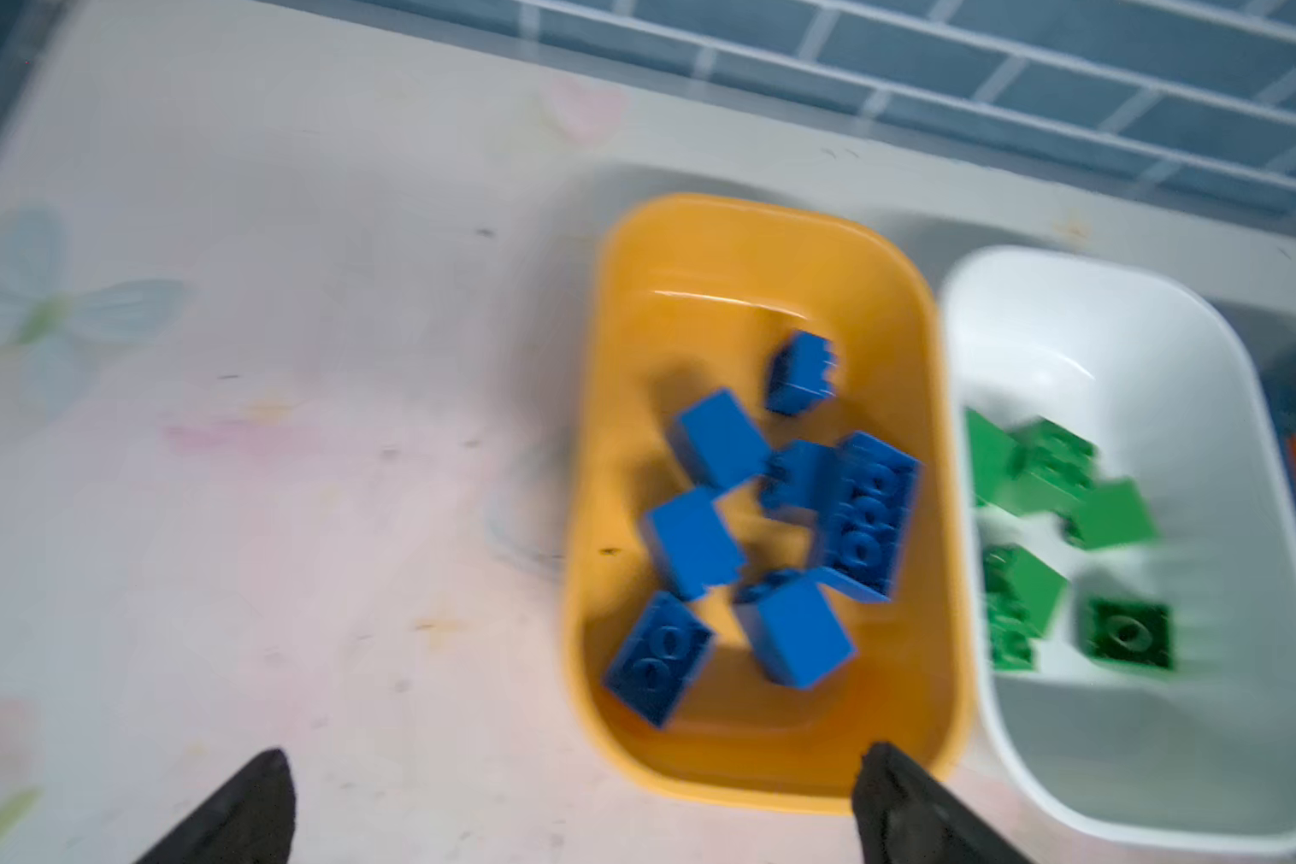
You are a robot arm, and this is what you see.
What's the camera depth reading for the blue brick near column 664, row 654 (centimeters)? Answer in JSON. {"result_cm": 25.9}
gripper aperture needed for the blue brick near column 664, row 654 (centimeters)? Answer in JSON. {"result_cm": 3.3}
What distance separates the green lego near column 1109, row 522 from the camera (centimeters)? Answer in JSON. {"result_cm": 29.6}
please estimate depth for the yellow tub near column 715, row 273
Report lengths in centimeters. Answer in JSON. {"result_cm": 31.9}
